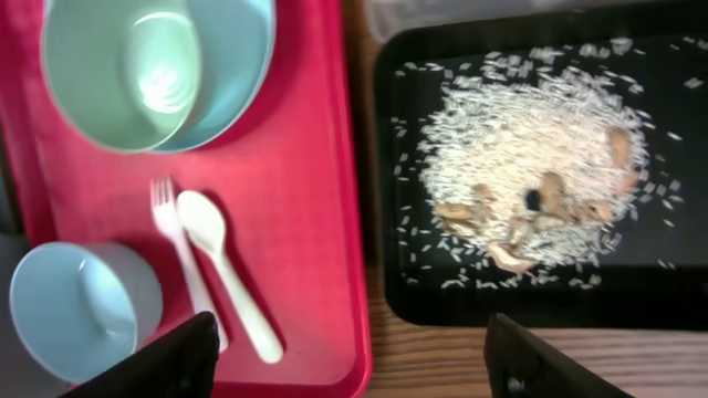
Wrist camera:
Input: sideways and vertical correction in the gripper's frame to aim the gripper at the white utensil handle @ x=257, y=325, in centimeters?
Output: left 7.8 cm / down 14.6 cm
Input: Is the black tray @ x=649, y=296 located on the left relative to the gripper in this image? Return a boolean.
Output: false
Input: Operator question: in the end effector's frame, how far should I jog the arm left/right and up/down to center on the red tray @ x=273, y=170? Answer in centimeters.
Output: left 6.1 cm / down 2.5 cm
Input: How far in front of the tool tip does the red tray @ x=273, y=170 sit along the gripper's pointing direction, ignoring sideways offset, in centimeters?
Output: 19.0 cm
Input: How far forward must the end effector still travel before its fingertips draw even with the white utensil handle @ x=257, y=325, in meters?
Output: 0.152 m
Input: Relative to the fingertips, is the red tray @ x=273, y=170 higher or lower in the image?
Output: higher
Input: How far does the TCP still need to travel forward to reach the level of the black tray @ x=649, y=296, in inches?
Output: 4.8 in
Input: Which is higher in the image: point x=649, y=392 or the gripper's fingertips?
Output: the gripper's fingertips
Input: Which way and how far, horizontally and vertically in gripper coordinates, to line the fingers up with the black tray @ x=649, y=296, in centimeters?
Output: right 20.3 cm / down 9.0 cm
